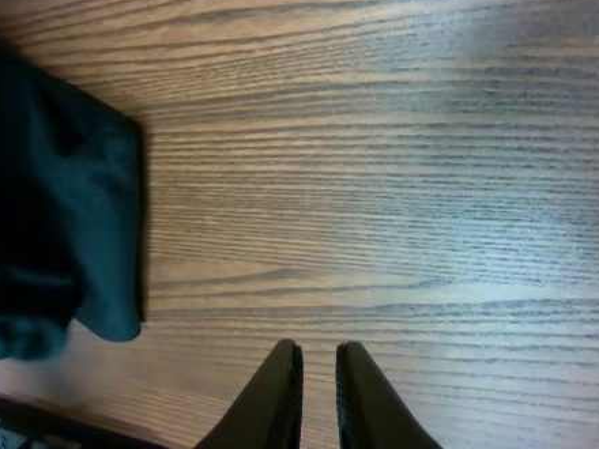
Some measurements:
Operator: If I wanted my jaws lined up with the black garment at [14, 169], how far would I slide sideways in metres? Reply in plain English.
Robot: To line the gripper up with the black garment at [14, 169], it needs to move 0.161 meters to the left.
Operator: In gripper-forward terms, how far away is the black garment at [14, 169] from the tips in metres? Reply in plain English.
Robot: Depth-wise, along the approach, the black garment at [14, 169] lies in front of the fingers by 0.145 meters.
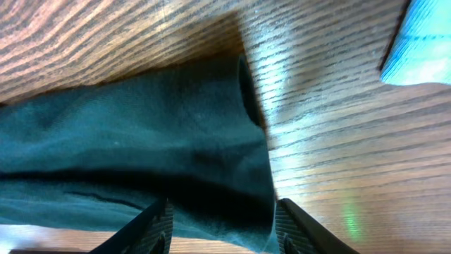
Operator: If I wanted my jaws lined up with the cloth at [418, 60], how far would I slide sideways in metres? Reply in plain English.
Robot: To line the gripper up with the cloth at [418, 60], it needs to move 0.061 meters to the right.
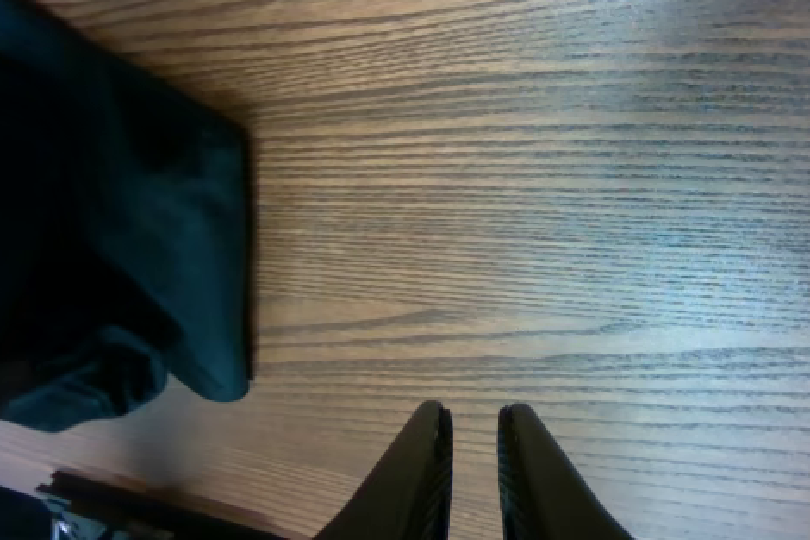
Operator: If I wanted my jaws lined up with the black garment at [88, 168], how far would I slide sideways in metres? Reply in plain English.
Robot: To line the gripper up with the black garment at [88, 168], it needs to move 0.153 meters to the left.
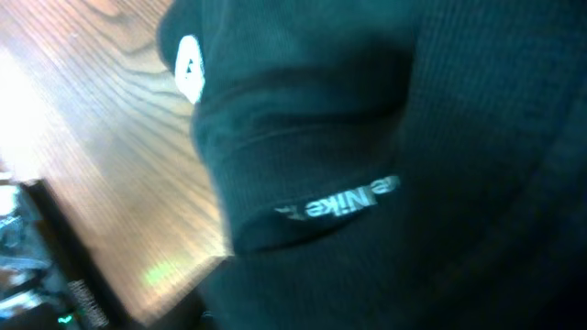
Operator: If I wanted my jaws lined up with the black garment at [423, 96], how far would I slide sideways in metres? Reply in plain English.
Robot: To line the gripper up with the black garment at [423, 96], it needs to move 0.027 meters to the right.
